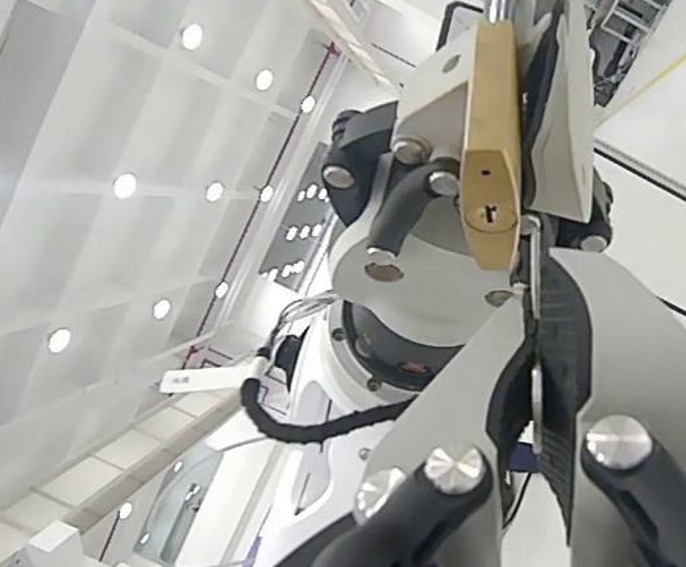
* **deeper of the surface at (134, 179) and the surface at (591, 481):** the surface at (134, 179)
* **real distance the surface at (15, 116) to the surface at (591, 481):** 4.63m
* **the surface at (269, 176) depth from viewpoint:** 7.06m
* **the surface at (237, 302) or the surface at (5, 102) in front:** the surface at (5, 102)
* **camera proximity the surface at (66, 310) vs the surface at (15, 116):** the surface at (15, 116)
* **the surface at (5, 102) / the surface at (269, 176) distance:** 3.22m
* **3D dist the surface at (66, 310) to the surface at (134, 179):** 1.13m
